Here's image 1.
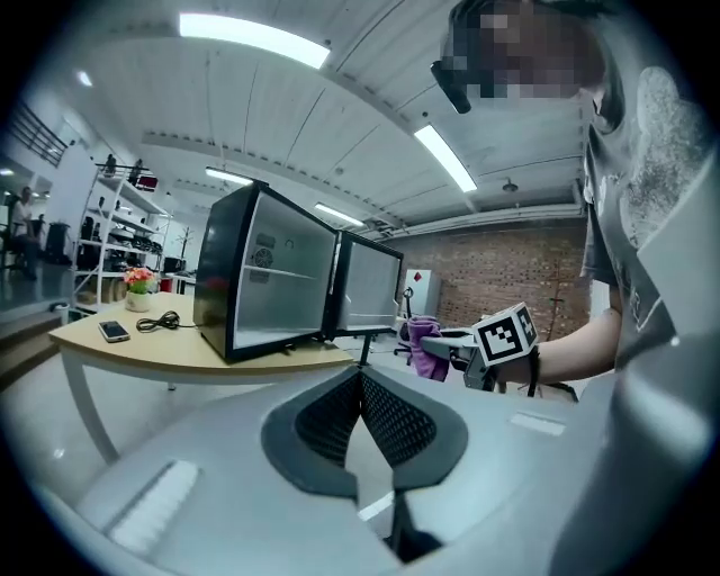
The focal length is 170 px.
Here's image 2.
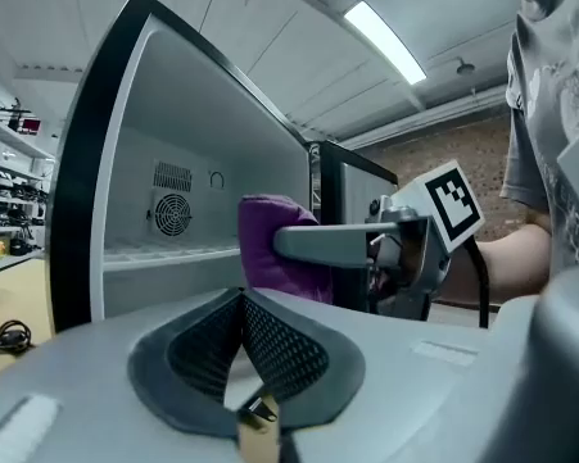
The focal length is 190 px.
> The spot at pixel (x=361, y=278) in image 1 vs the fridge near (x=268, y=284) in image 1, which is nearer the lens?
The fridge near (x=268, y=284) in image 1.
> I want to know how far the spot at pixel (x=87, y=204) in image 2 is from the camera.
6.7 cm.
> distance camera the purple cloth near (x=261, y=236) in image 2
16.7 cm.
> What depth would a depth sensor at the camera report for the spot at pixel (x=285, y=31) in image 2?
126.7 cm.
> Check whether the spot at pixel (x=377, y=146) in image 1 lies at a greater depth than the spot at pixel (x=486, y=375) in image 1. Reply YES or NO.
YES.
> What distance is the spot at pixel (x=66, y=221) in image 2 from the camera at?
5.8 cm.
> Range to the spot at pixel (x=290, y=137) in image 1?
177.8 cm.
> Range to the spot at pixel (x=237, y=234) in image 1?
35.3 cm.
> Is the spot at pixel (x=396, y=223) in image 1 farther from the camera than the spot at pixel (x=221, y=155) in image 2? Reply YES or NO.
YES.
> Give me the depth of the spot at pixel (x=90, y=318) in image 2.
7.2 cm.
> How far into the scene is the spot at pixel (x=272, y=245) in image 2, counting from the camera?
16.8 cm.
